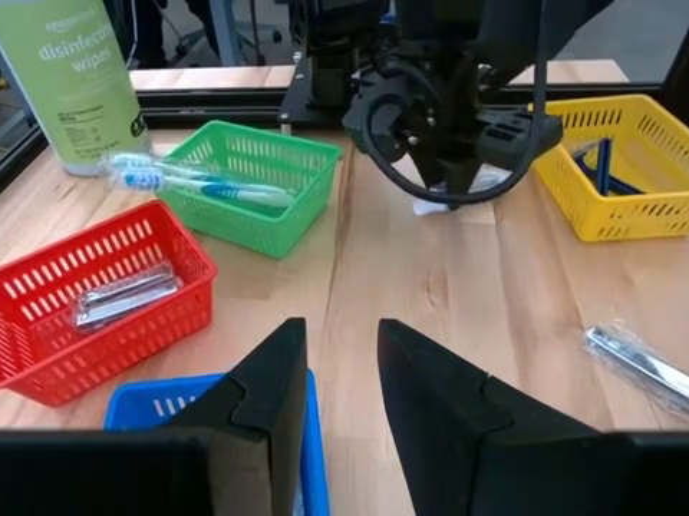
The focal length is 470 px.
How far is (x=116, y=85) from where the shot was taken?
1.533ft

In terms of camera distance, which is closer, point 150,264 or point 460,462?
point 460,462

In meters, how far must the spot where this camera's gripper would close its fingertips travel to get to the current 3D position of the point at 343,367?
0.22

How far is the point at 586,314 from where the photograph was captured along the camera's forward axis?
0.35 meters

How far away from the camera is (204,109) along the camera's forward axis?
0.57 m

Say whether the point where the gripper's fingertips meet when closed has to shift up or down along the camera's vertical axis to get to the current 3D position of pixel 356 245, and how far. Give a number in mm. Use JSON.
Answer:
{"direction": "up", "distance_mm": 31}

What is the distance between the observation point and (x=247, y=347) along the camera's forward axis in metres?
0.33

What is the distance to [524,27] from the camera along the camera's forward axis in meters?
0.26

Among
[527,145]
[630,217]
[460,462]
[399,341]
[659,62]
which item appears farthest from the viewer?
[659,62]

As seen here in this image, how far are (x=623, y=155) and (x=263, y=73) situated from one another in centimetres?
46.8

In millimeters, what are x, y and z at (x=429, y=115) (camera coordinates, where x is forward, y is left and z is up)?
(338, -60, 102)

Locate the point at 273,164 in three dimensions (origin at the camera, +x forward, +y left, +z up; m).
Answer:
(0.459, 0.071, 0.093)

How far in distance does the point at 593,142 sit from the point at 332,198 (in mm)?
268

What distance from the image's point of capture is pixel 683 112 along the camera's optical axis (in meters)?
0.51

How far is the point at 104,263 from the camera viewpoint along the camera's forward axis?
364 millimetres

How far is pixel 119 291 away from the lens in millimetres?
357

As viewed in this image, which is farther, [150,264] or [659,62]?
[659,62]

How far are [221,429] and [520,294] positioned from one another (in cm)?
34.3

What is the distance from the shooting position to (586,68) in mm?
642

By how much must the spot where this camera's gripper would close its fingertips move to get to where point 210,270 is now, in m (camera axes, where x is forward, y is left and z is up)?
(0.204, 0.093, 0.012)

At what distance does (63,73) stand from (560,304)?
482 mm

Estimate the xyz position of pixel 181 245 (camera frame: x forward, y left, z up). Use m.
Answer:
(0.360, 0.130, 0.010)

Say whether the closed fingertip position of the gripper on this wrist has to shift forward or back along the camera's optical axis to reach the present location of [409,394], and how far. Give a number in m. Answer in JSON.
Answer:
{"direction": "back", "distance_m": 0.026}

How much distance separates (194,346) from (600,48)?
2.91 metres

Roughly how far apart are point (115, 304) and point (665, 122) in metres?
0.50

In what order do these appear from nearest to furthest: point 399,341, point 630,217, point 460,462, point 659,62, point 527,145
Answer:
point 460,462, point 399,341, point 527,145, point 630,217, point 659,62

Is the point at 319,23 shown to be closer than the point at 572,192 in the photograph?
No
